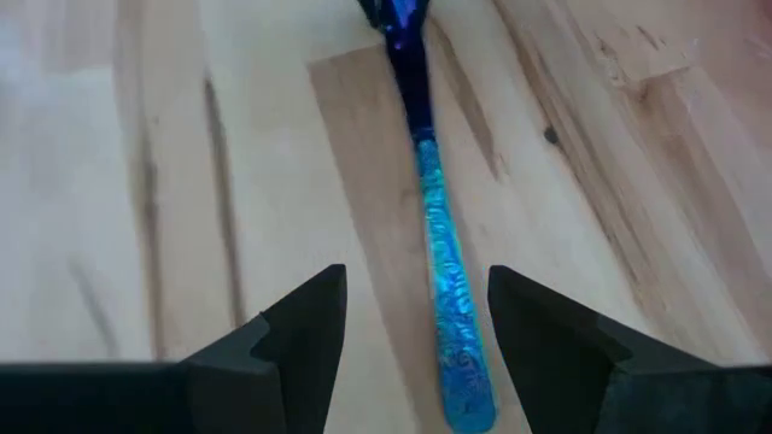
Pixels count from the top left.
**Question:** On which side, left or right, of the fingers is the blue utensil handle @ (449, 303)?
**Answer:** right

**Question:** To aim at the blue utensil handle @ (449, 303), must I shift up or down in what my camera sees?
**Answer:** down

**Question:** gripper pushed 0.05 m where it points... still short of the blue utensil handle @ (449, 303)?
**Answer:** no

